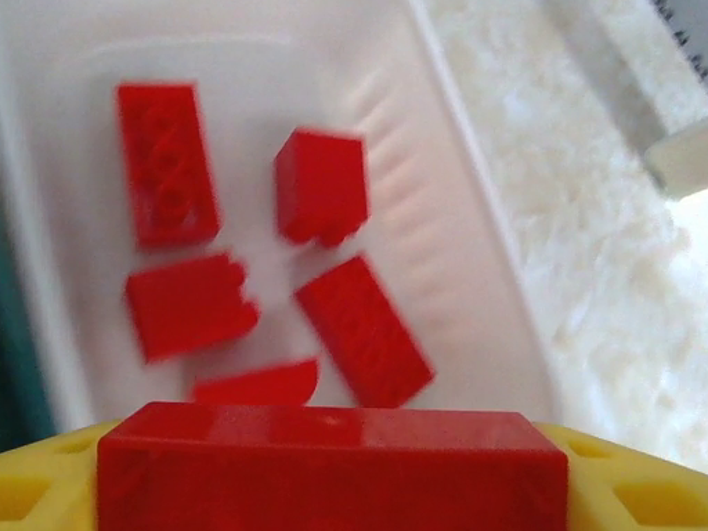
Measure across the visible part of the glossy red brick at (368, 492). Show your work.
True span ≈ 6.0 cm
Edge pixels: (97, 492), (567, 492)
Span in pixels = 567 - 97 = 470 px
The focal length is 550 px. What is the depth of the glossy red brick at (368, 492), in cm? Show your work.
Distance from the camera = focal length × true span / span in pixels = 550 × 6.0 / 470 = 7.0 cm
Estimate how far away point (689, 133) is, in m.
0.327
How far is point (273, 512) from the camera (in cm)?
6.9
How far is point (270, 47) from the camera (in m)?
0.265
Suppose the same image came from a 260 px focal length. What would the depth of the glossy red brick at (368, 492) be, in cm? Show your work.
Distance from the camera = focal length × true span / span in pixels = 260 × 6.0 / 470 = 3.3 cm
